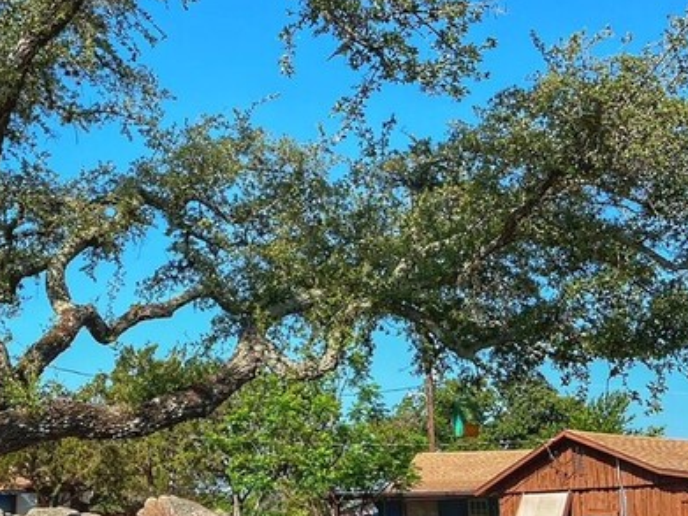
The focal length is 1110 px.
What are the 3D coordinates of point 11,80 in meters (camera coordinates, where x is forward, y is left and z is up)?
(10.77, 3.32, 1.78)

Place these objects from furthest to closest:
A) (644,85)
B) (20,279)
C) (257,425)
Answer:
(257,425) → (20,279) → (644,85)

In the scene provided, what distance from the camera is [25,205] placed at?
13.1 metres

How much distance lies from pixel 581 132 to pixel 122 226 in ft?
16.7

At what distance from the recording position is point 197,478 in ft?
148

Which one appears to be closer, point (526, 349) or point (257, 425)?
point (526, 349)

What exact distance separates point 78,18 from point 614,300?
22.0ft

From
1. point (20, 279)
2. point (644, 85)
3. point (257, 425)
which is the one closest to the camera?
point (644, 85)

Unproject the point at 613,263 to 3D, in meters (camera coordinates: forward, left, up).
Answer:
(12.60, -2.89, -0.05)

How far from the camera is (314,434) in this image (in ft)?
84.9

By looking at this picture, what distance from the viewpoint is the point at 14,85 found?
10855 mm

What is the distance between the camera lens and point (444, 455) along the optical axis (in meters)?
48.6

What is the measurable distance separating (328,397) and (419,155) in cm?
654

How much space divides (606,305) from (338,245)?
296 centimetres

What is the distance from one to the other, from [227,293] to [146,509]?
975 inches

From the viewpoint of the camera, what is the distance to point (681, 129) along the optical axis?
11119 mm

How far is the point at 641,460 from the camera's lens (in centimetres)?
2698

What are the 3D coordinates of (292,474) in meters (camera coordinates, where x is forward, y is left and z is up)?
(31.39, 1.47, -6.04)

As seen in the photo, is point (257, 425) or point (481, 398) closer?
point (481, 398)

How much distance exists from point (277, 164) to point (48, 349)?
11.3 feet

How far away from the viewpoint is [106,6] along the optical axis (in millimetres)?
12840

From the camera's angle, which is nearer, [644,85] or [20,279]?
[644,85]

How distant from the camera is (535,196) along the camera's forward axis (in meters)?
11.6
